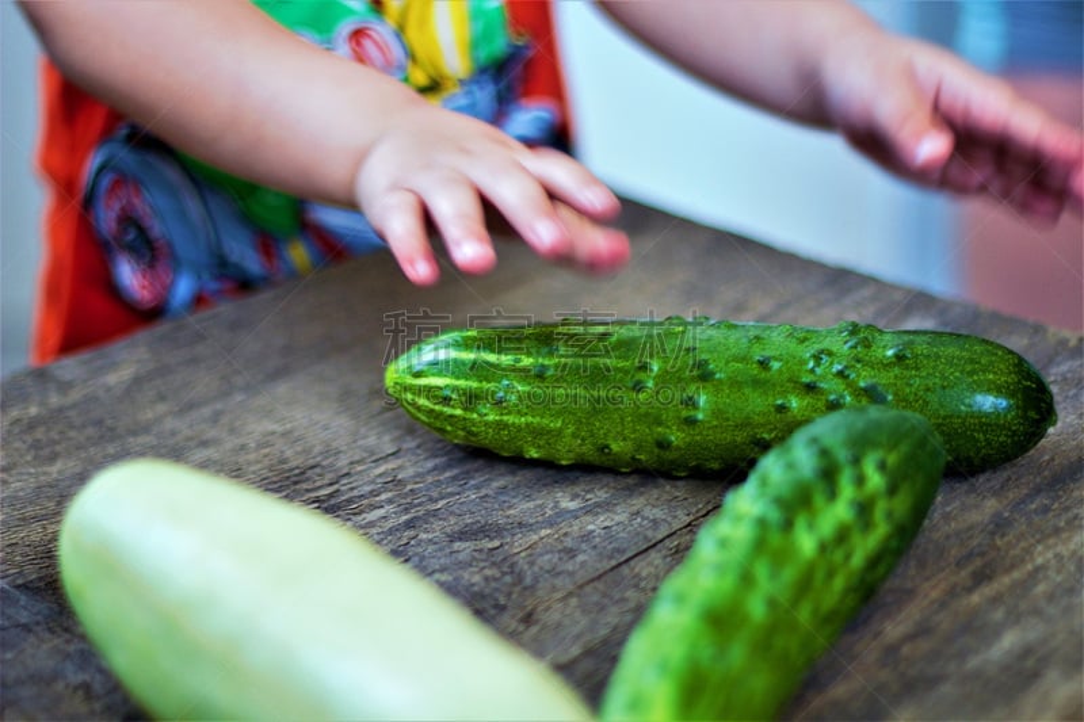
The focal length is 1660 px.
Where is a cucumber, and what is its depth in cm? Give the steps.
Location: (710, 388)
Endpoints: (385, 382), (1052, 398)
Span in pixels = sqrt((1052 - 385)**2 + (398 - 382)**2) = 667 px
True span ~ 15.8 cm
Distance from the camera = focal length * true span / span in pixels = 1660 * 15.8 / 667 = 39.3 cm
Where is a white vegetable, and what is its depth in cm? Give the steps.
Location: (275, 610)
Endpoints: (60, 541), (588, 711)
Span in pixels = sqrt((588 - 60)**2 + (711 - 541)**2) = 555 px
True span ~ 10.5 cm
Distance from the camera = focal length * true span / span in pixels = 1660 * 10.5 / 555 = 31.4 cm
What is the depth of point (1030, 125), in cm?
44.2
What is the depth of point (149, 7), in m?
0.443
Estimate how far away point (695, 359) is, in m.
0.396
